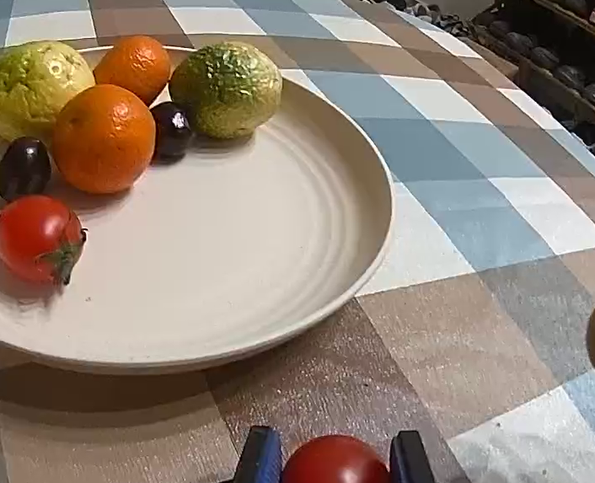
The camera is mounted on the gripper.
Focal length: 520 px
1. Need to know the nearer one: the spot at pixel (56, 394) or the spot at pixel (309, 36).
spot at pixel (56, 394)
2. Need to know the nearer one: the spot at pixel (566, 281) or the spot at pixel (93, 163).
spot at pixel (93, 163)
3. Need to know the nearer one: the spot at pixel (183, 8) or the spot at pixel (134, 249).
spot at pixel (134, 249)
